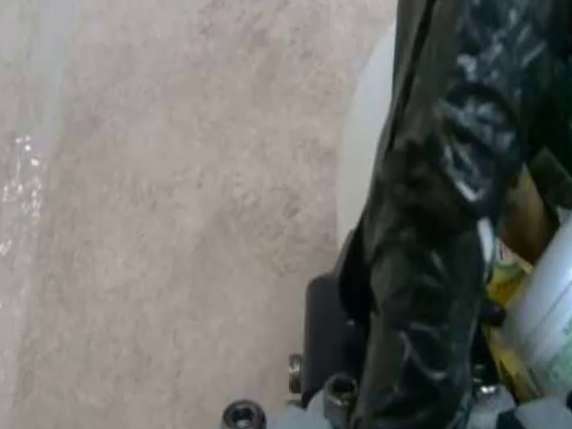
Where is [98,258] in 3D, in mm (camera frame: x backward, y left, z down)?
(-504, 187, 34)

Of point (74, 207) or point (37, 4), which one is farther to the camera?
point (37, 4)

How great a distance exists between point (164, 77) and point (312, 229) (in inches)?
9.34

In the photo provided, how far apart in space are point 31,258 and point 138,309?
0.130 meters

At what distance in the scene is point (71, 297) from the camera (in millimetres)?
490

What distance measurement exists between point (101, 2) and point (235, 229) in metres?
0.329

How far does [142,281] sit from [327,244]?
7.13 inches

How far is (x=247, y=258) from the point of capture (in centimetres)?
48.0

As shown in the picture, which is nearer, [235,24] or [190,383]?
[190,383]

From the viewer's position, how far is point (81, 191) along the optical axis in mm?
542

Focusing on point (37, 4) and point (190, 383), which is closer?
point (190, 383)

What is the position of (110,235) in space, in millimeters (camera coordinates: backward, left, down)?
(-513, 178, 17)

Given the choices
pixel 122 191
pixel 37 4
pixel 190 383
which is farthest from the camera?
pixel 37 4

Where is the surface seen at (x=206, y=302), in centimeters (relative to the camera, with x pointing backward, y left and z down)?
(-46.7, 7.4, 6.3)

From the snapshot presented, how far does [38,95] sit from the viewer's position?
609 millimetres

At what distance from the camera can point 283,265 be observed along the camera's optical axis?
471mm

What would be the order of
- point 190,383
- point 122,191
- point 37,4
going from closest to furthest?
point 190,383, point 122,191, point 37,4

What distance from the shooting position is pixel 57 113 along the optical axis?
1.944 feet

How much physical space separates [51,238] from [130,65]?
18.3 centimetres

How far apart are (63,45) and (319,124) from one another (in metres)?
0.338

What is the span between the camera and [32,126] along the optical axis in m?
0.590

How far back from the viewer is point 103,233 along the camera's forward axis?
1.691ft

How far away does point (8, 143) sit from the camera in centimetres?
58.4
